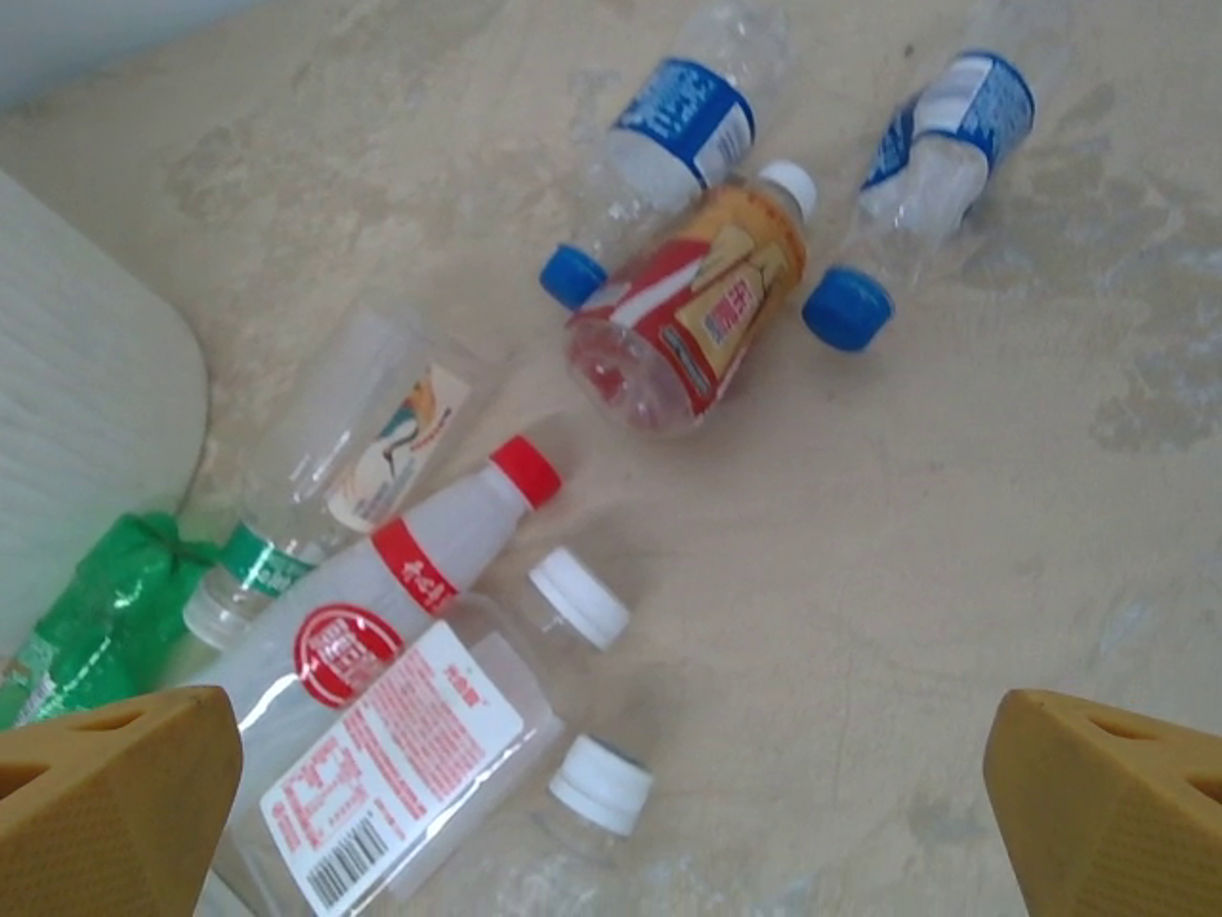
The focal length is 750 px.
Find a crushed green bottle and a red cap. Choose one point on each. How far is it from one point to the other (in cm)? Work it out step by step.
Crushed green bottle: at (86, 612), depth ≈ 32.1 cm
Red cap: at (526, 472), depth ≈ 30.7 cm
Offset across the image ≈ 20.1 cm
Depth offset = 32.1 - 30.7 = 1.4 cm
Straight-line distance = √(offset across the image² + depth offset²) = √(20.1² + 1.4²) = 20.1 cm
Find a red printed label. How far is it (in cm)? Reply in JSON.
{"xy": [430, 726], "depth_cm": 25.9}
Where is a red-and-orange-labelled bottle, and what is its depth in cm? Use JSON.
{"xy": [697, 316], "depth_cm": 27.3}
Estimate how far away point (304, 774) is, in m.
0.266
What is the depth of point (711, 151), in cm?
32.3
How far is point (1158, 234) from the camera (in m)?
0.302
